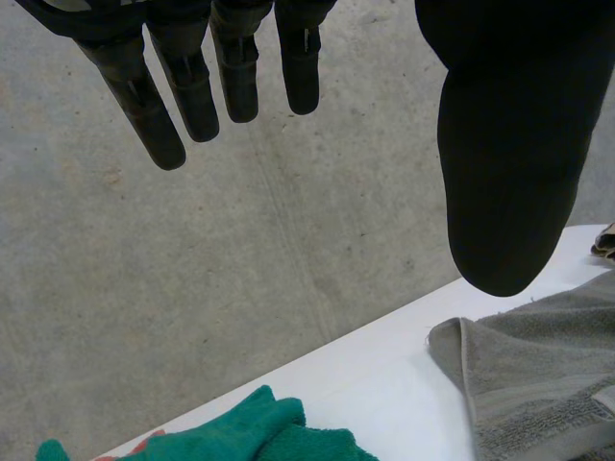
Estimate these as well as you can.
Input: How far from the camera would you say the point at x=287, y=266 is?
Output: 69.7 cm.
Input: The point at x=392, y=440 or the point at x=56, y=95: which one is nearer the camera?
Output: The point at x=392, y=440.
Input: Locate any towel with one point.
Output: x=538, y=384
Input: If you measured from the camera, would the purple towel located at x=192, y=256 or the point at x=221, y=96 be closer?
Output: No purple towel visible.
